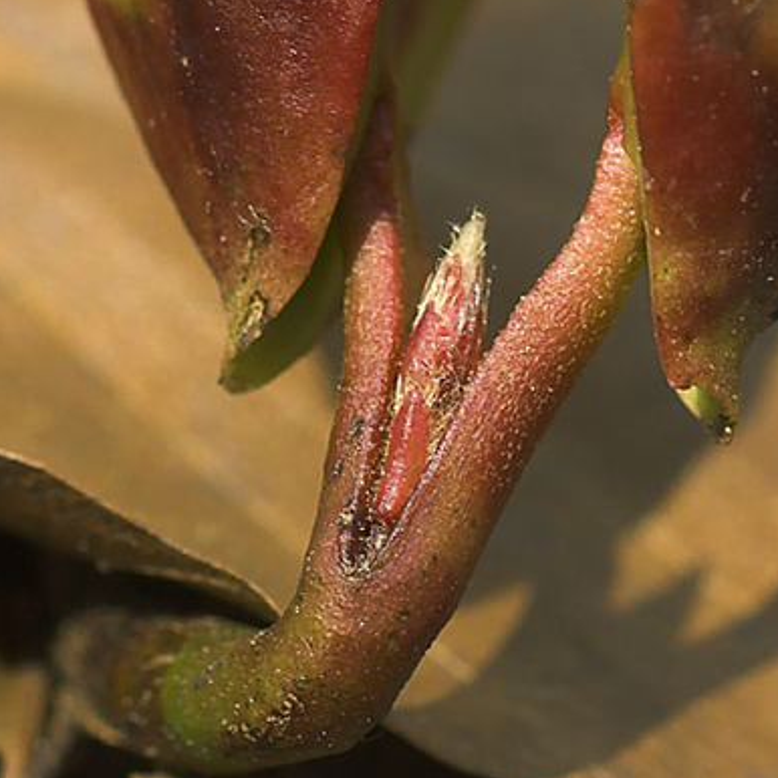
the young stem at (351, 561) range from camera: 64 millimetres.
